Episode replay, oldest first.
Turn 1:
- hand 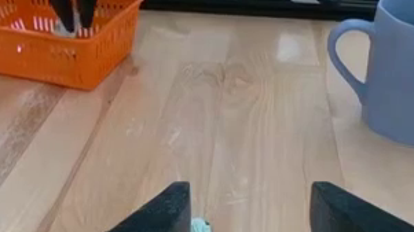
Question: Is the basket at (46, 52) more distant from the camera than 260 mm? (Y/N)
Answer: Y

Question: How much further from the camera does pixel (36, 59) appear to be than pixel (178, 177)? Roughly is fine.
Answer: 75 mm

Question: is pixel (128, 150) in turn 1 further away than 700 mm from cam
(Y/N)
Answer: N

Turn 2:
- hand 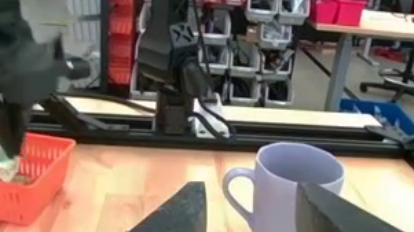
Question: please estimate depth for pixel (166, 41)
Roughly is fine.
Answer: 587 mm

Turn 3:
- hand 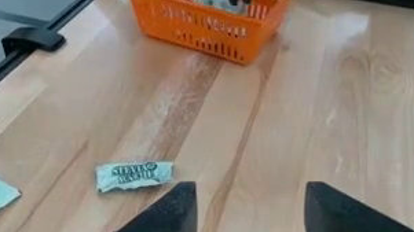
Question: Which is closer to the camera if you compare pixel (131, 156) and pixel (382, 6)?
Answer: pixel (131, 156)

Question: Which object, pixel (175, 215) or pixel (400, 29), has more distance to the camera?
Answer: pixel (400, 29)

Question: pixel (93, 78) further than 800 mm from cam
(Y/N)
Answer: N

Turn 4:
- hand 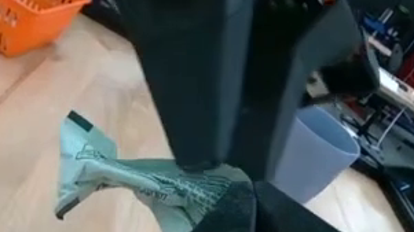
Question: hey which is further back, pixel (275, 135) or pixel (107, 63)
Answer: pixel (107, 63)

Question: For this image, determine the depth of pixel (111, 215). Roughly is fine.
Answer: 307 mm

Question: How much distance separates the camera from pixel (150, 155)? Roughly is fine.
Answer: 397 mm

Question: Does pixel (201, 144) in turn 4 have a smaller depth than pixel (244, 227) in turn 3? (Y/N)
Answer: Y

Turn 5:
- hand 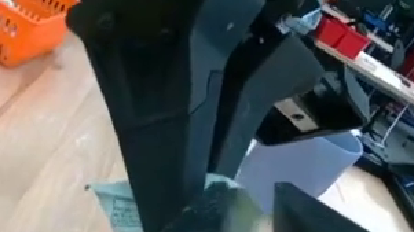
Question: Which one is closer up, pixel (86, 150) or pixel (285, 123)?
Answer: pixel (285, 123)

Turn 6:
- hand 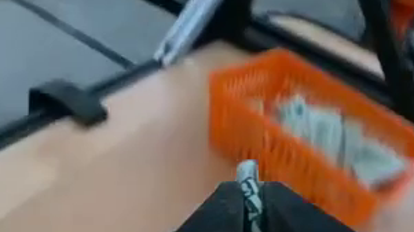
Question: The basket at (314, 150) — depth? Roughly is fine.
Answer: 288 mm

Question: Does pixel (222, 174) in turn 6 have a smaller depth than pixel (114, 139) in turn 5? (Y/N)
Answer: Y

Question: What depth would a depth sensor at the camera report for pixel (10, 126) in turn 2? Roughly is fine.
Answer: 446 mm

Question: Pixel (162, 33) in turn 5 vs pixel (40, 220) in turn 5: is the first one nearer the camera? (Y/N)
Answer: Y

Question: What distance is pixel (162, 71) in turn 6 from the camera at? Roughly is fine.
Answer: 427 mm

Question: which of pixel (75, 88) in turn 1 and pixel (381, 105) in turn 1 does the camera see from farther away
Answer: pixel (75, 88) in turn 1

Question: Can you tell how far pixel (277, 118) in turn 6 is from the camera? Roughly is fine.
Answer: 367 mm

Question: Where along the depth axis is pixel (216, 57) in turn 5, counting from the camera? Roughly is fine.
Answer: 132 mm

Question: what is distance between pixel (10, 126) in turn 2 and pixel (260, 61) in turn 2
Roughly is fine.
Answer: 1908 mm

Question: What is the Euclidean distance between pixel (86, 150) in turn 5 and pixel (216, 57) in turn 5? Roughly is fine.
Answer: 253 mm

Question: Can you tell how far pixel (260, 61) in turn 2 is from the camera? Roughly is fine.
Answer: 2273 mm

